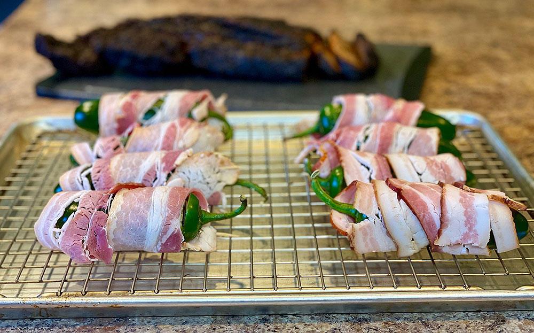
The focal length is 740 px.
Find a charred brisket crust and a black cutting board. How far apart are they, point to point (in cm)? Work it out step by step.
Charred brisket crust: pixel (211, 49), depth ≈ 60.9 cm
Black cutting board: pixel (262, 95), depth ≈ 58.8 cm
Difference in the image plane ≈ 5.7 cm
Depth difference = 60.9 - 58.8 = 2.1 cm
Total distance = √(difference in the image plane² + depth difference²) = √(5.7² + 2.1²) = 6.1 cm
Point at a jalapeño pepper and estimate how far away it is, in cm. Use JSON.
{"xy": [336, 111], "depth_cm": 48.9}
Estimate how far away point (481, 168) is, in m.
0.49
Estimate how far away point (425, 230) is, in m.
0.39
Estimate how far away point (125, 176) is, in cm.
42.9
